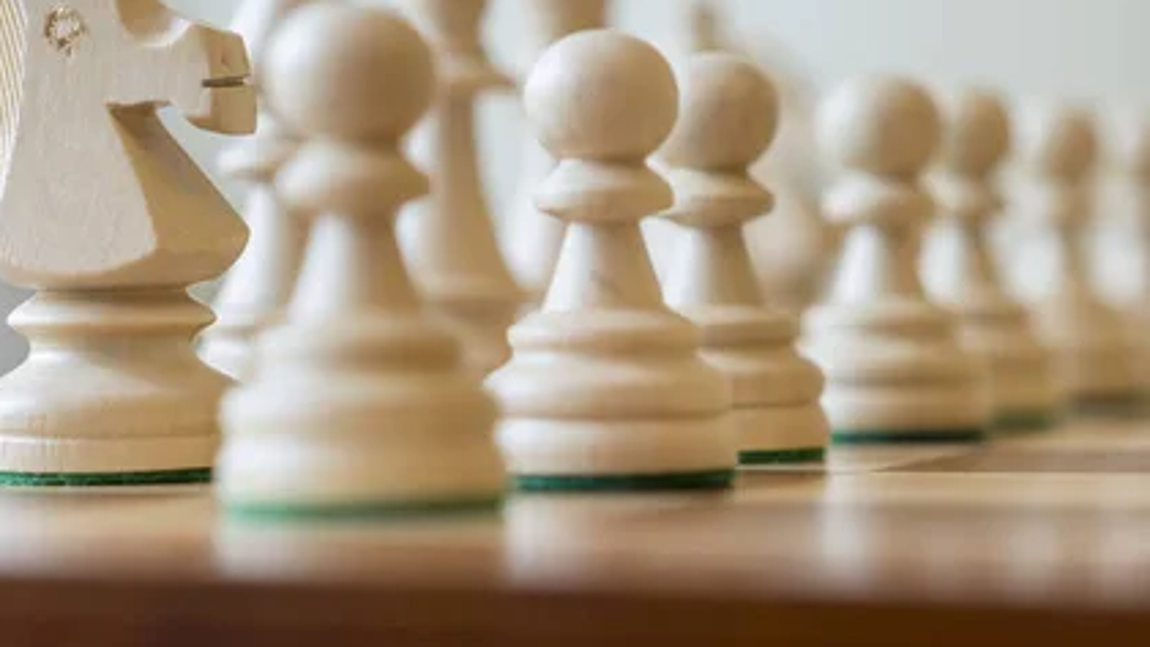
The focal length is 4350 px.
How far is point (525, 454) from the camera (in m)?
0.445
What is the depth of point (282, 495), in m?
0.398
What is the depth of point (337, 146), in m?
0.410
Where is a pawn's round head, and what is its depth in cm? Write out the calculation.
Location: (348, 72)
Opposite edges: (263, 55), (432, 88)
Span in the image = √((432 - 263)² + (88 - 55)²) = 172 px
True span ≈ 1.6 cm
Distance = focal length × true span / span in the image = 4350 × 1.6 / 172 = 40.5 cm
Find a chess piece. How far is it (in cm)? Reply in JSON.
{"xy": [96, 217], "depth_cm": 46.1}
